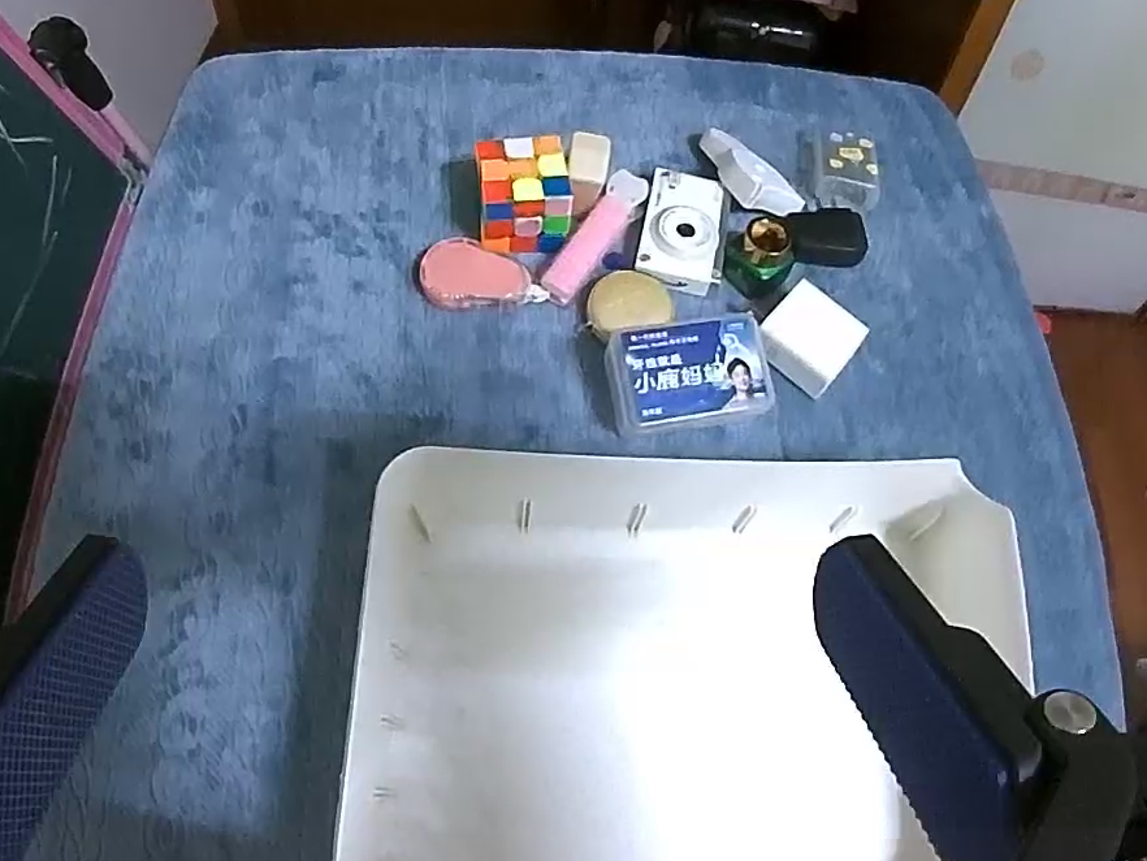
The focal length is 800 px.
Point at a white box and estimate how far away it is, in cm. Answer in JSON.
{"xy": [816, 337], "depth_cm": 43.6}
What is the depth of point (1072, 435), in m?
0.42
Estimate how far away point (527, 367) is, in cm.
46.1
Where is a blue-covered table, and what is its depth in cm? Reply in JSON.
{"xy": [263, 278], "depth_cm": 49.8}
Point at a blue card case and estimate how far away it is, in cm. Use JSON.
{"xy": [685, 372], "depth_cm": 41.7}
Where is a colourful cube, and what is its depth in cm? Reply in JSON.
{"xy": [523, 190], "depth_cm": 46.8}
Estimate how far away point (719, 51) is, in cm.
111.8
